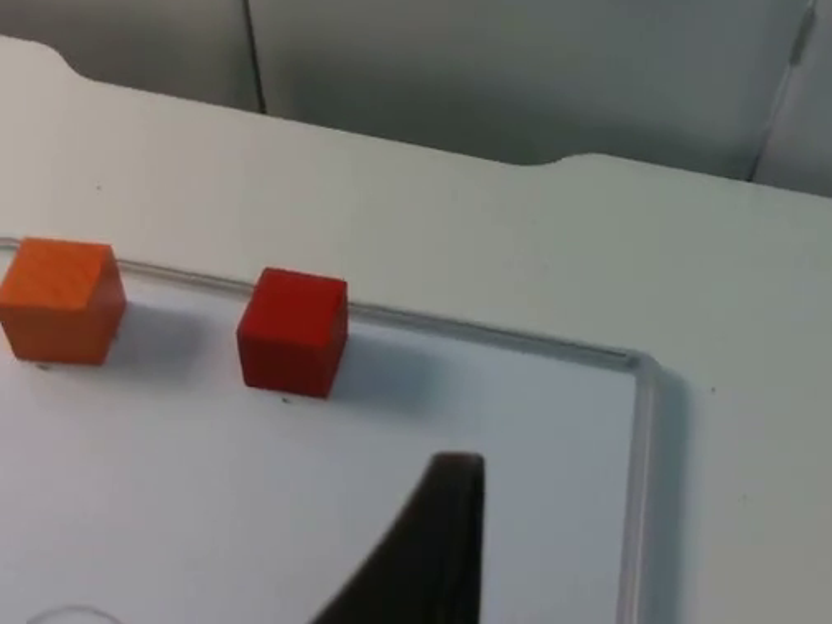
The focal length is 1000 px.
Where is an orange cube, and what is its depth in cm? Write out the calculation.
Pixel: (60, 290)
Endpoints: (57, 363), (67, 243)
Apparent size = √((67 - 57)² + (363 - 243)²) = 120 px
Real size ≈ 6.9 cm
Depth = focal length × real size / apparent size = 1000 × 6.9 / 120 = 57.5 cm
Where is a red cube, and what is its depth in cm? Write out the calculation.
Pixel: (294, 320)
Endpoints: (282, 390), (302, 273)
Apparent size = √((302 - 282)² + (390 - 273)²) = 119 px
Real size ≈ 6.8 cm
Depth = focal length × real size / apparent size = 1000 × 6.8 / 119 = 57.1 cm
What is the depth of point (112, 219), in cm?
66.3
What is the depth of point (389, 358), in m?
0.602
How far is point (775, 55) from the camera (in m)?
0.692
